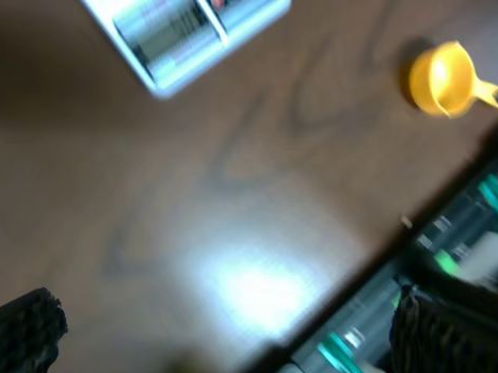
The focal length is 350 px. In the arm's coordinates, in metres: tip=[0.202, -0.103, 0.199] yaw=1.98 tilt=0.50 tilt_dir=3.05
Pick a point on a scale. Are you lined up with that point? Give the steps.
Scale: pixel (174, 36)
Where the gripper would land: (166, 225)
Error right in the picture ≈ 0.002 m
Error up in the picture ≈ 0.154 m
Picture right, in the arm's axes = (cos(yaw), sin(yaw)) = (cos(1.98), sin(1.98)) = (-0.398, 0.917)
Picture up, in the arm's axes = (-sin(yaw), cos(yaw)) = (-0.917, -0.398)
Move = error right · picture right + error up · picture up = 0.002 · (-0.398, 0.917) + 0.154 · (-0.917, -0.398) = (-0.142, -0.059) m
Target = tip + move = (0.202, -0.103) + (-0.142, -0.059) = (0.060, -0.162) m
Length of the move = √((-0.142)² + (-0.059)²) = 0.154 m
Lined up (within 0.02 m)? 0.154 ≥ 0.02, so no
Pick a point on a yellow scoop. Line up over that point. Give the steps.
Yellow scoop: pixel (446, 85)
Where the gripper would land: (166, 225)
Error right in the picture ≈ 0.281 m
Error up in the picture ≈ 0.141 m
Picture right, in the arm's axes = (cos(yaw), sin(yaw)) = (cos(1.98), sin(1.98)) = (-0.398, 0.917)
Picture up, in the arm's axes = (-sin(yaw), cos(yaw)) = (-0.917, -0.398)
Move = error right · picture right + error up · picture up = 0.281 · (-0.398, 0.917) + 0.141 · (-0.917, -0.398) = (-0.241, 0.202) m
Target = tip + move = (0.202, -0.103) + (-0.241, 0.202) = (-0.039, 0.099) m
Length of the move = √((-0.241)² + 0.202²) = 0.314 m
Lined up before moving (within 0.02 m)? 0.314 ≥ 0.02, so no
